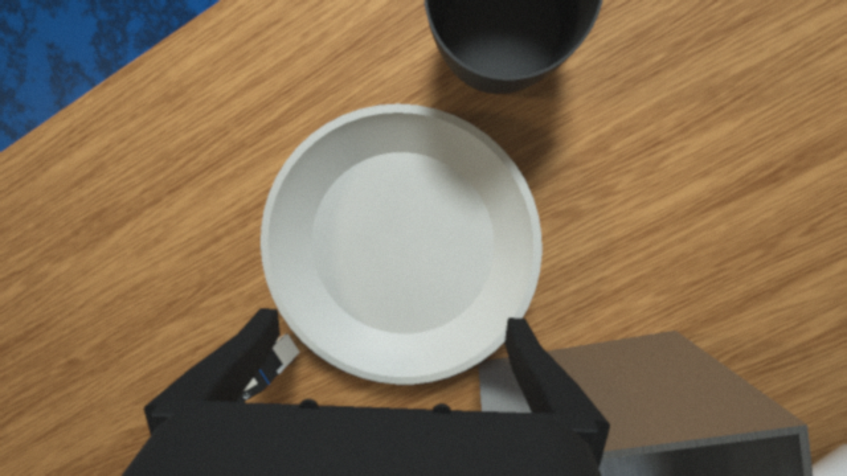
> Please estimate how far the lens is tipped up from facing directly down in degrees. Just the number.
9
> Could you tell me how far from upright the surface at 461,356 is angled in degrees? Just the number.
49
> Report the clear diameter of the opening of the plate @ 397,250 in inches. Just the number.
6.6
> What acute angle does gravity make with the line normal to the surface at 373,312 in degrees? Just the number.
0
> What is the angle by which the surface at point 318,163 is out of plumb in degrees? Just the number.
51
